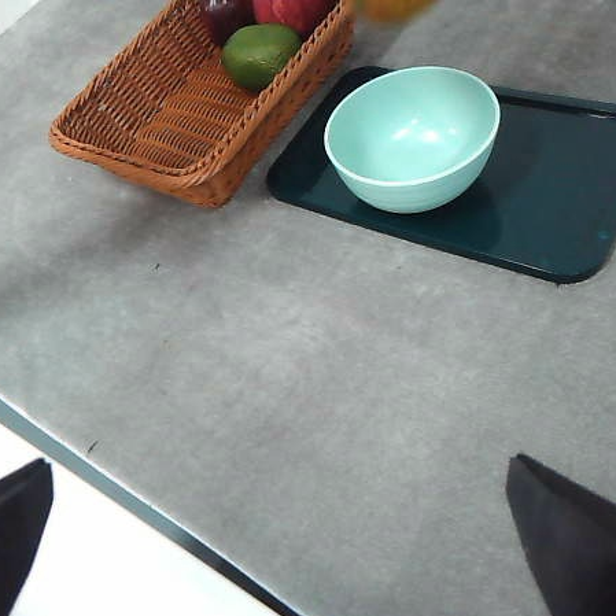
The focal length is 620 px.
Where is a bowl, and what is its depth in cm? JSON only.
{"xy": [412, 139], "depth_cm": 48.3}
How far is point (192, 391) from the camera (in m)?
0.430
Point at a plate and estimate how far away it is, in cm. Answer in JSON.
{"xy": [570, 180], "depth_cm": 43.8}
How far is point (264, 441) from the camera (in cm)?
39.5
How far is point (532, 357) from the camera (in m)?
0.378
